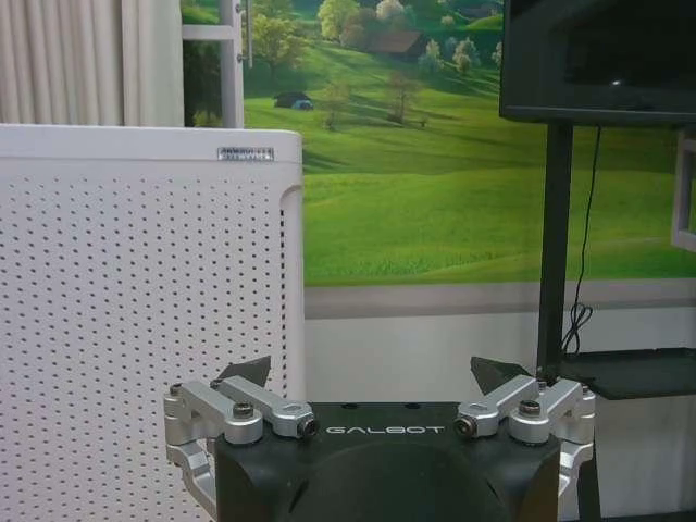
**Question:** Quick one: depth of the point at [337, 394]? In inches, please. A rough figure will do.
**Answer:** The camera is separated from the point at [337, 394] by 45in.

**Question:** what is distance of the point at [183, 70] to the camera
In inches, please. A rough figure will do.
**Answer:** From the lens, the point at [183, 70] is about 40in away.

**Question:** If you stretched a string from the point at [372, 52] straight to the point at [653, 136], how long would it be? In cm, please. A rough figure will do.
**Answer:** A straight line from the point at [372, 52] to the point at [653, 136] would be 80cm long.

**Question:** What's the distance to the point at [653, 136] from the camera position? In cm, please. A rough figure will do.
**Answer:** The distance from the camera to the point at [653, 136] is 116cm.

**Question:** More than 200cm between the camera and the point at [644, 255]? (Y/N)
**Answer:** N

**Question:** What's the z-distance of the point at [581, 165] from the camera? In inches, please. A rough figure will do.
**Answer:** In camera coordinates, the point at [581, 165] has a depth of 45in.

